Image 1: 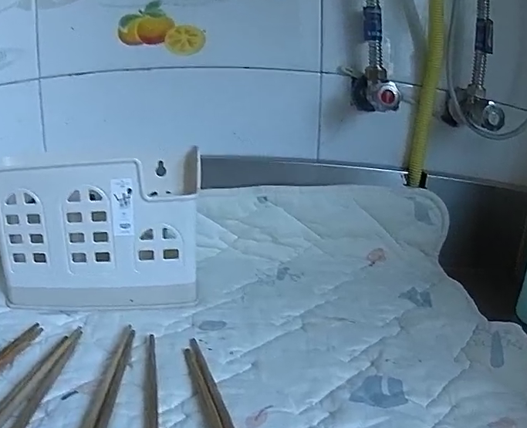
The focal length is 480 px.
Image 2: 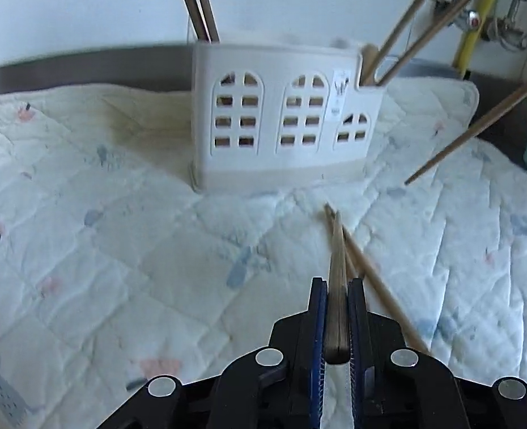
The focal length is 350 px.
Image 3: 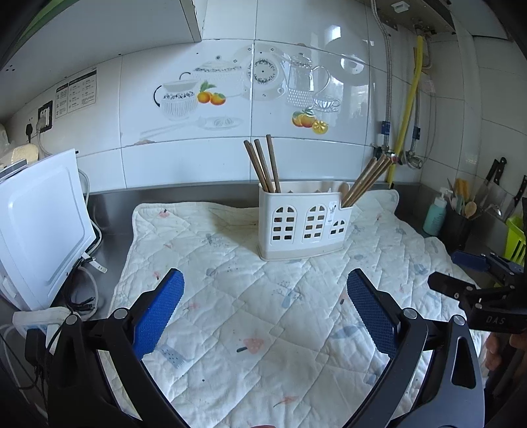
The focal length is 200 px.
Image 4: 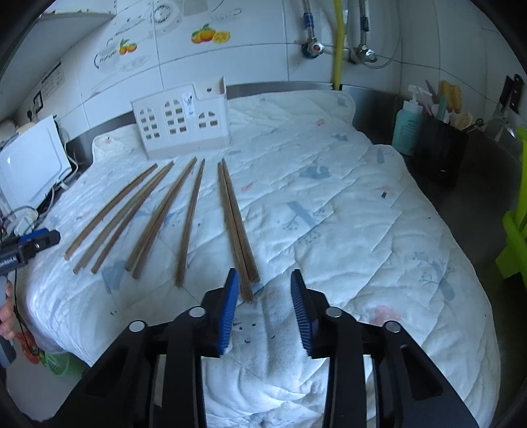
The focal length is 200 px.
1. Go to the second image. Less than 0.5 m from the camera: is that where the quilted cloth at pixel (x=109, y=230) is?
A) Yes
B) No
A
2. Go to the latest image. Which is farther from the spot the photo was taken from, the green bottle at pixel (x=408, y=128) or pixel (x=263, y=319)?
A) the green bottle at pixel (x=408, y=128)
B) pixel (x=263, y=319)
A
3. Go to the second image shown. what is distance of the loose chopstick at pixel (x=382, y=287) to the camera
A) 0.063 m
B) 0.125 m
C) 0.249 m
C
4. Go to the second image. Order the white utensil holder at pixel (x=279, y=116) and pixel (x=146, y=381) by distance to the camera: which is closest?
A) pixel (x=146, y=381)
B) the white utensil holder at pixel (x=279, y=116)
A
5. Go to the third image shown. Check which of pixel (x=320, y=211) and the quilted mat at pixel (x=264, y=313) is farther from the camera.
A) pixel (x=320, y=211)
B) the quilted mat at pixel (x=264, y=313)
A
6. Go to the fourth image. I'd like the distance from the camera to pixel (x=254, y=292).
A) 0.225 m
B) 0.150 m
B
